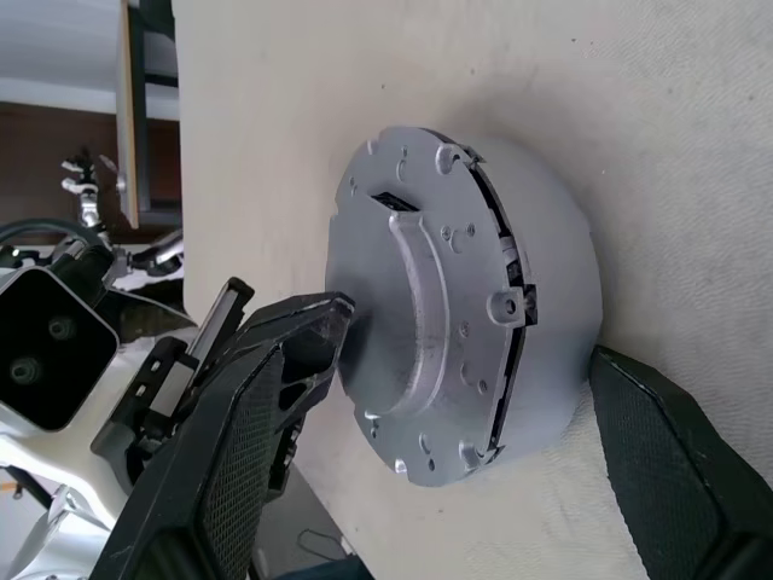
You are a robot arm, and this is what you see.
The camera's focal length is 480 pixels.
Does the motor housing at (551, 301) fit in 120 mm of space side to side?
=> Yes
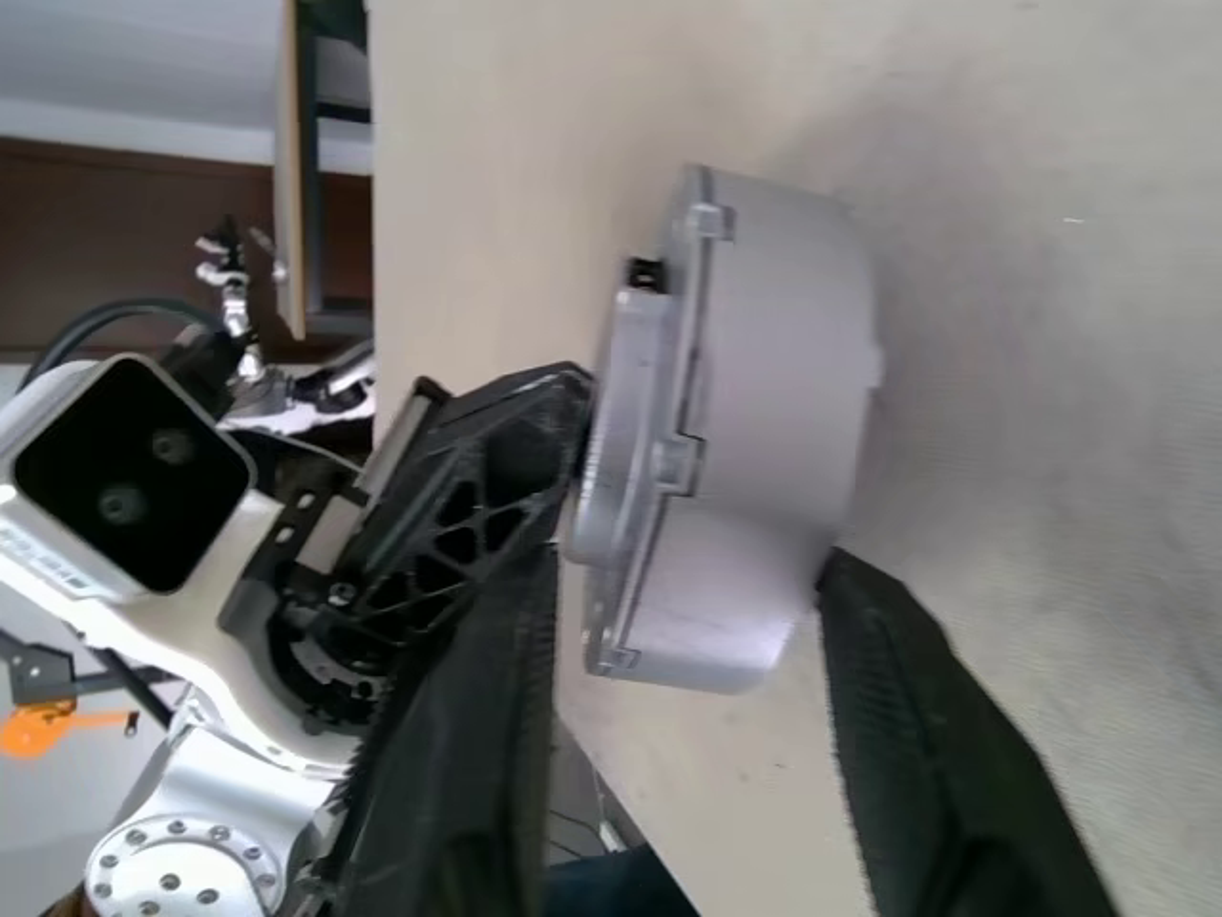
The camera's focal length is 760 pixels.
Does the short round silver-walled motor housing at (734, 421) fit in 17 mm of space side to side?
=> No
